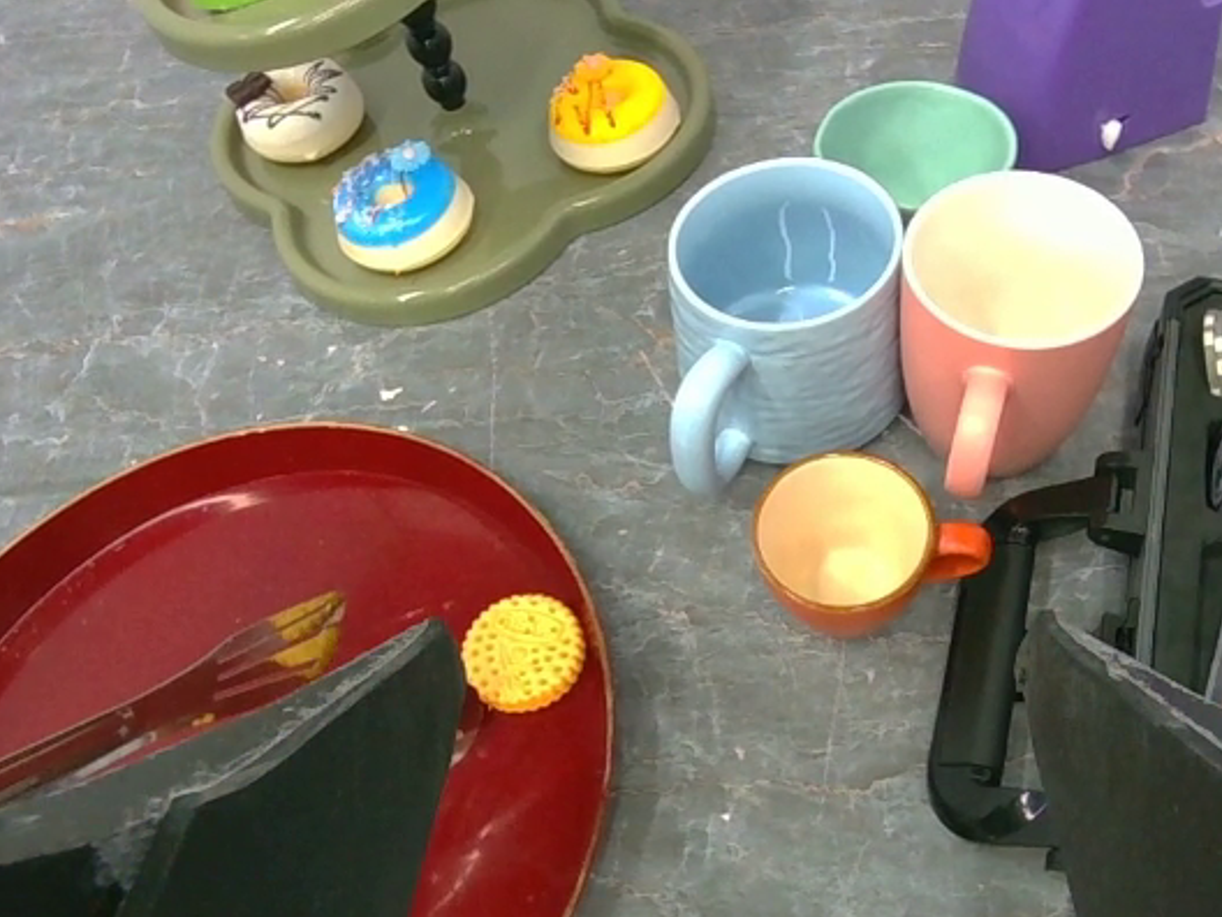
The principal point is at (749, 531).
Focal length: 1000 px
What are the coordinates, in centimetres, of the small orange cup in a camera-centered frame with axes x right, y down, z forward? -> 3.6, 0.3, 35.4
